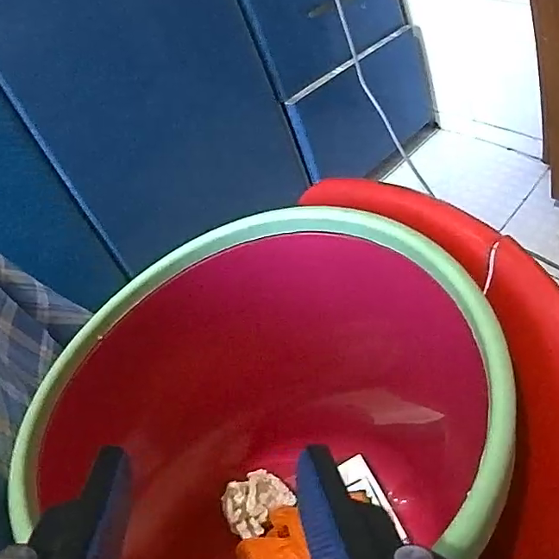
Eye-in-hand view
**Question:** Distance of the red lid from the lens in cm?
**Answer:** 19.2 cm

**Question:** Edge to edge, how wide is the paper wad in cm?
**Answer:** 5.8 cm

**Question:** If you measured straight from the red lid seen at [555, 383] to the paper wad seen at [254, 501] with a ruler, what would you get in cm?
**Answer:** 28.1 cm

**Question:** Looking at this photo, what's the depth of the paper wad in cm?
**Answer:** 42.0 cm

